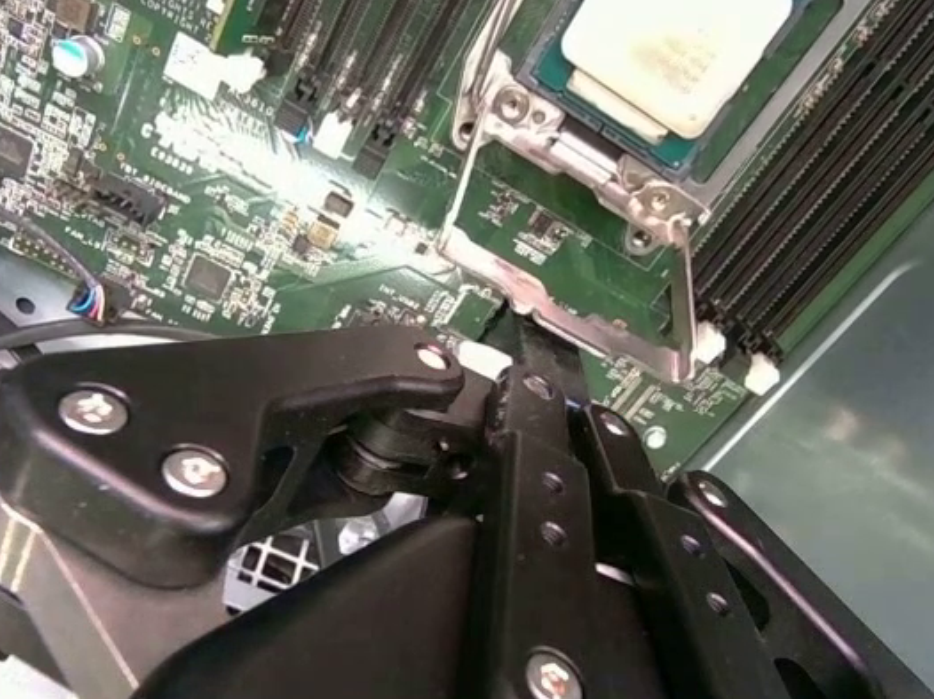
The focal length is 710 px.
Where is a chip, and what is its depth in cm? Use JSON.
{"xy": [6, 151], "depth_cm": 18.3}
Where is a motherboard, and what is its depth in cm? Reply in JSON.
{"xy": [652, 153], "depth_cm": 17.9}
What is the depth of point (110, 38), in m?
0.170
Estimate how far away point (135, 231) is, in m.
0.195
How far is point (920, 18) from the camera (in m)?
0.168
